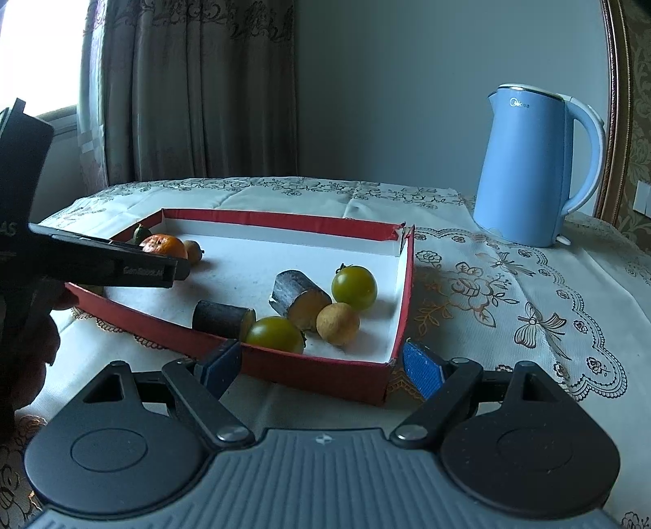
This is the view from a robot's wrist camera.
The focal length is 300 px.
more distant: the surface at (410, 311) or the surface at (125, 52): surface at (125, 52)
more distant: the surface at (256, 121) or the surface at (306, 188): surface at (256, 121)
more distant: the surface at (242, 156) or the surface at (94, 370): surface at (242, 156)
